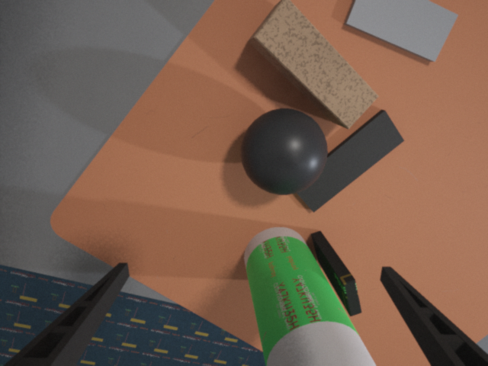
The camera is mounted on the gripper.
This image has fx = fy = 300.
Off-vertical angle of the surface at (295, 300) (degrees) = 0
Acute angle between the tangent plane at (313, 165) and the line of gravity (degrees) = 64
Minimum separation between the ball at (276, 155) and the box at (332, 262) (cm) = 6
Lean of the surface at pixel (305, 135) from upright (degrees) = 52
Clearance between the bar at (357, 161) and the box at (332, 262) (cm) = 2
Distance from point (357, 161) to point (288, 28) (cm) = 11
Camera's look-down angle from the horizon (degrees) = 68
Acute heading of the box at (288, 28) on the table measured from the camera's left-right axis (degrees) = 40
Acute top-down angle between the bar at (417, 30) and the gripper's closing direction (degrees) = 19
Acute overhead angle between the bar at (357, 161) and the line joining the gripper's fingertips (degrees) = 40
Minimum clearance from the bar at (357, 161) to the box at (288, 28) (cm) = 2
